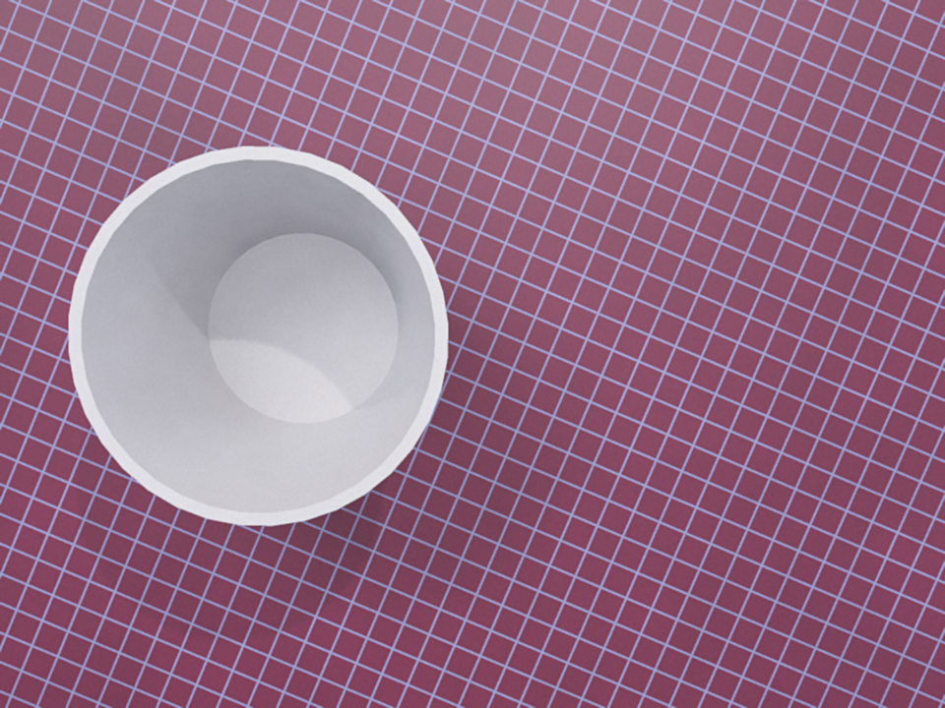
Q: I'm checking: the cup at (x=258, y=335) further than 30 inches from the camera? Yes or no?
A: No
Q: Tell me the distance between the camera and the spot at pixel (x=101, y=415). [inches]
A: 11.0 inches
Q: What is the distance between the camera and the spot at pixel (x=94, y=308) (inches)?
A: 11.2 inches
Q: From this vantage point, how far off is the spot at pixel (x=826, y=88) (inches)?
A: 13.9 inches
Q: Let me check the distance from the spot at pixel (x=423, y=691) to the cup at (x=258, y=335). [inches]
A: 4.7 inches
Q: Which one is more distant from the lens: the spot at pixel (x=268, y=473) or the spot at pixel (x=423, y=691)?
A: The spot at pixel (x=423, y=691)
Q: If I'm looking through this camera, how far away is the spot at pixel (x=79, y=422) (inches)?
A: 14.1 inches
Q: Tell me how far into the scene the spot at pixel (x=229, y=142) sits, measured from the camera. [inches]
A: 13.9 inches
